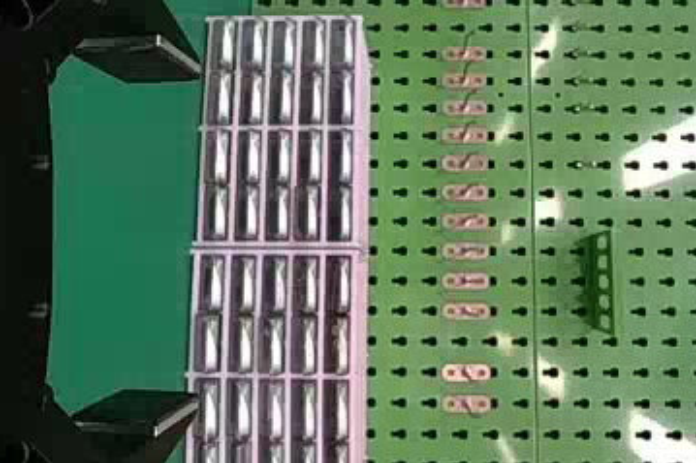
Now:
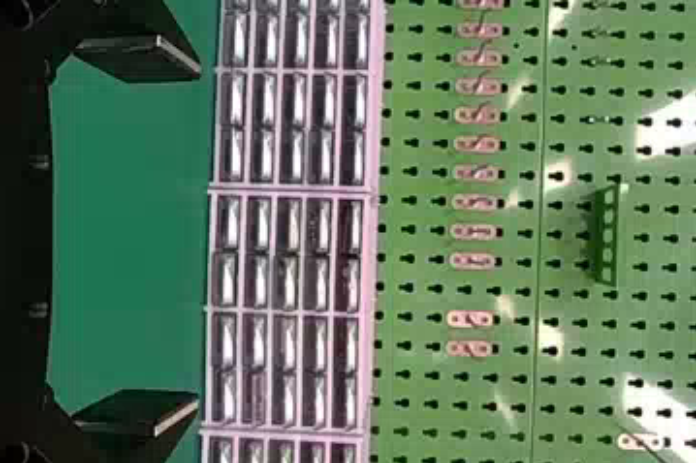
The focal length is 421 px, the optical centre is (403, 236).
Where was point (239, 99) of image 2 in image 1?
[223, 157]
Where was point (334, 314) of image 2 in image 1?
[323, 377]
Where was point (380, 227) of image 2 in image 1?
[371, 280]
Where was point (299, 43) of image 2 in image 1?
[284, 100]
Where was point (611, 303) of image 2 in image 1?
[611, 350]
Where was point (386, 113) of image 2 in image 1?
[374, 164]
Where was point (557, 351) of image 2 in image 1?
[559, 403]
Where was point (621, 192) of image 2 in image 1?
[613, 236]
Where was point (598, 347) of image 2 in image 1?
[601, 398]
